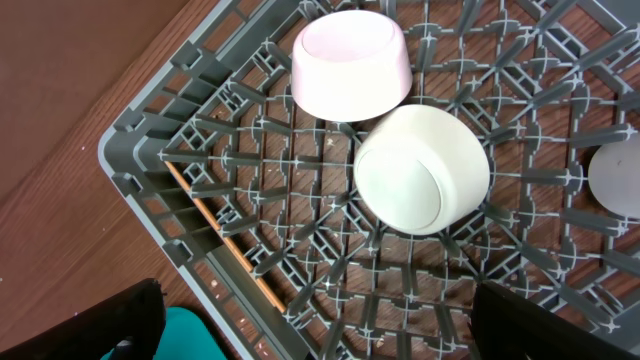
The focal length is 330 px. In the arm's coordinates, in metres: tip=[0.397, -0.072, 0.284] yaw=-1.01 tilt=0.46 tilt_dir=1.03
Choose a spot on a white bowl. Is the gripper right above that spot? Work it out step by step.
White bowl: pixel (421, 164)
Going straight down, the gripper lands at: (368, 210)
Error right in the image ≈ 0.043 m
Error up in the image ≈ 0.043 m
Image right, in the arm's axes = (cos(yaw), sin(yaw)) = (cos(-1.01), sin(-1.01)) = (0.532, -0.847)
Image up, in the arm's axes = (-sin(yaw), cos(yaw)) = (0.847, 0.532)
Move = error right × image right + error up × image up = 0.043 × (0.532, -0.847) + 0.043 × (0.847, 0.532) = (0.059, -0.014) m
Goal = tip + move = (0.397, -0.072) + (0.059, -0.014) = (0.456, -0.086) m
Distance to move = √(0.059² + (-0.014)²) = 0.061 m
Lined up (within 0.02 m)? 0.061 ≥ 0.02, so no
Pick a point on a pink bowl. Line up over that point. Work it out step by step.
Pink bowl: pixel (352, 68)
Going straight down, the gripper lands at: (368, 210)
Error right in the image ≈ -0.011 m
Error up in the image ≈ 0.120 m
Image right, in the arm's axes = (cos(yaw), sin(yaw)) = (cos(-1.01), sin(-1.01)) = (0.532, -0.847)
Image up, in the arm's axes = (-sin(yaw), cos(yaw)) = (0.847, 0.532)
Move = error right × image right + error up × image up = -0.011 × (0.532, -0.847) + 0.120 × (0.847, 0.532) = (0.096, 0.073) m
Goal = tip + move = (0.397, -0.072) + (0.096, 0.073) = (0.493, 0.001) m
Distance to move = √(0.096² + 0.073²) = 0.121 m
Lined up to begin with (within 0.02 m)? 0.121 ≥ 0.02, so no
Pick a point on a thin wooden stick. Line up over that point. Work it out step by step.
Thin wooden stick: pixel (267, 291)
Going straight down, the gripper lands at: (368, 210)
Error right in the image ≈ -0.121 m
Error up in the image ≈ -0.107 m
Image right, in the arm's axes = (cos(yaw), sin(yaw)) = (cos(-1.01), sin(-1.01)) = (0.532, -0.847)
Image up, in the arm's axes = (-sin(yaw), cos(yaw)) = (0.847, 0.532)
Move = error right × image right + error up × image up = -0.121 × (0.532, -0.847) + (-0.107) × (0.847, 0.532) = (-0.155, 0.046) m
Goal = tip + move = (0.397, -0.072) + (-0.155, 0.046) = (0.242, -0.026) m
Distance to move = √((-0.155)² + 0.046²) = 0.162 m
Lined up to begin with (within 0.02 m)? 0.162 ≥ 0.02, so no
